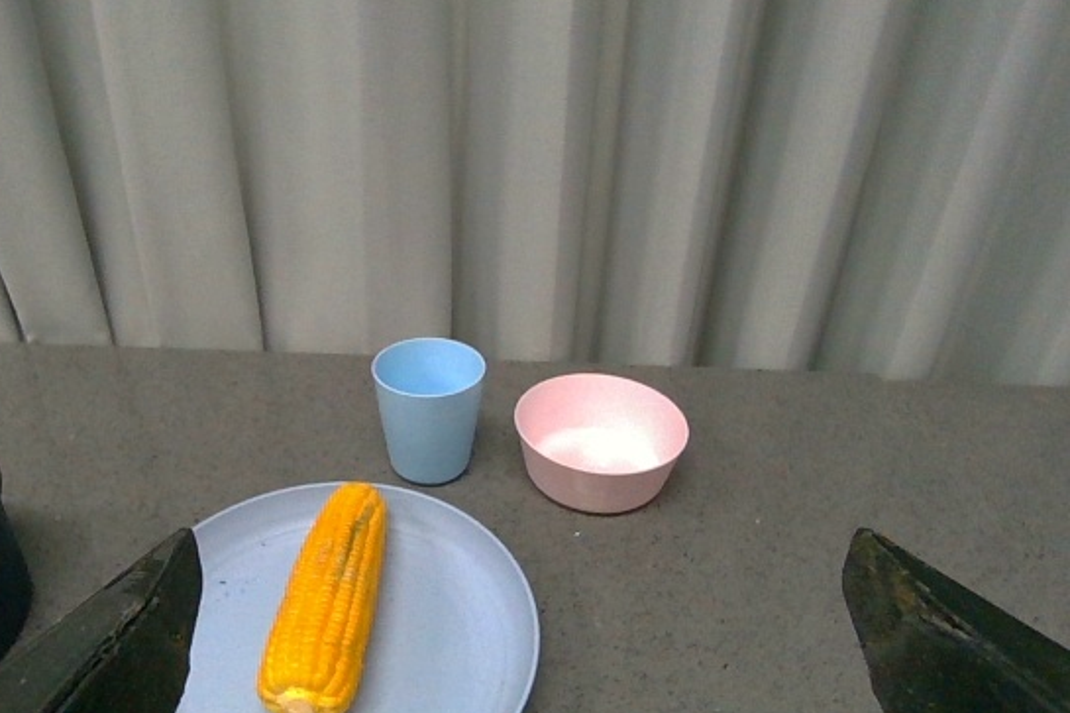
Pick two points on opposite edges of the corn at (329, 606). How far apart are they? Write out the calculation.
Real span ≈ 4.9 cm
Endpoints: (285, 592), (374, 622)
Span in pixels = √((374 − 285)² + (622 − 592)²) = 94 px
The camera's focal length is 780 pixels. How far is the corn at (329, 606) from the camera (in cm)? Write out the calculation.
Depth = focal length × real span ÷ span in pixels = 780 × 4.9 ÷ 94 = 40.7 cm
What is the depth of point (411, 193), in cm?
63.8
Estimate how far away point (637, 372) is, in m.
0.709
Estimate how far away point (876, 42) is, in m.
0.566
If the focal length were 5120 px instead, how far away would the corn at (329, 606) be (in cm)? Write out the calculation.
Depth = focal length × real span ÷ span in pixels = 5120 × 4.9 ÷ 94 = 266.9 cm
